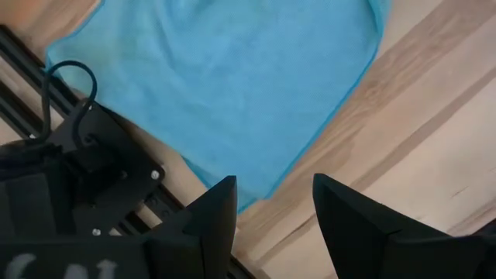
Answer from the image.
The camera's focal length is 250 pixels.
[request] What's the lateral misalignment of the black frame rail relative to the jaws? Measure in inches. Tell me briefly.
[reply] Roughly 11 inches left.
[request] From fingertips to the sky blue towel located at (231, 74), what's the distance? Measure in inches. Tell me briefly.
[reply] Around 8 inches to the sky blue towel.
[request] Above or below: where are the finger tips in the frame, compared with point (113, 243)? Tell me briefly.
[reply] In the frame, the finger tips are above point (113, 243).
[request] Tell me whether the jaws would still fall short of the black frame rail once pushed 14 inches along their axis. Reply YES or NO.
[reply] NO
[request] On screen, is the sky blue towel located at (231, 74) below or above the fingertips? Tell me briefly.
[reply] In the image, the sky blue towel located at (231, 74) is above the fingertips.
